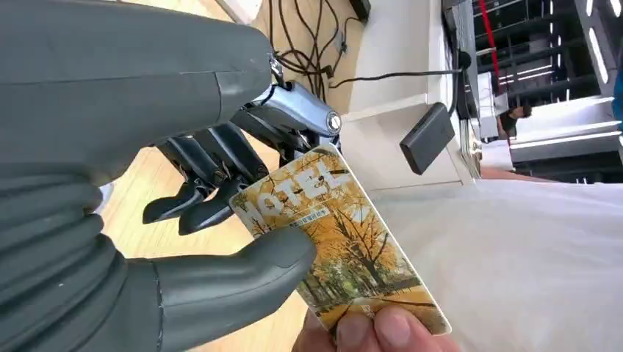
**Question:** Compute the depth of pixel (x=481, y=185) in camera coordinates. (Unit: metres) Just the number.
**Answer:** 0.540

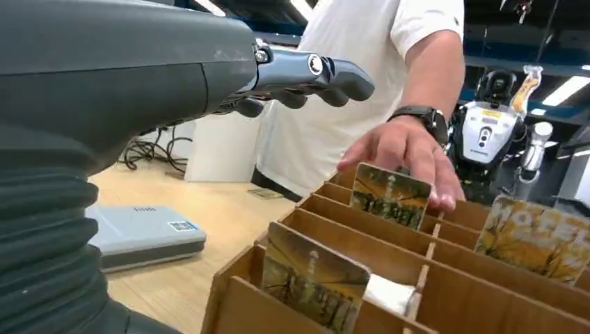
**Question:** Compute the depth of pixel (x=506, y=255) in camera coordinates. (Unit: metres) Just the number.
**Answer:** 0.198

